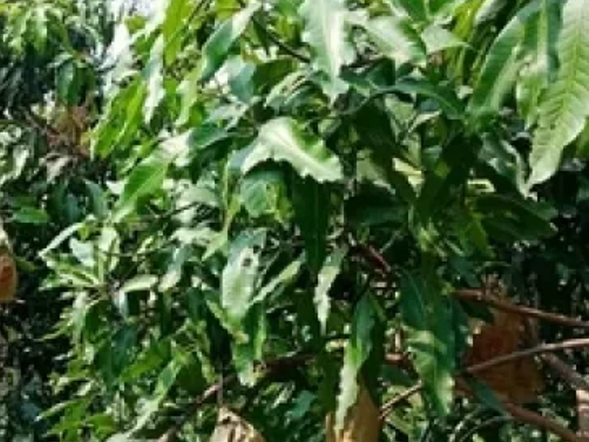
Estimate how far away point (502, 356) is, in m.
2.07
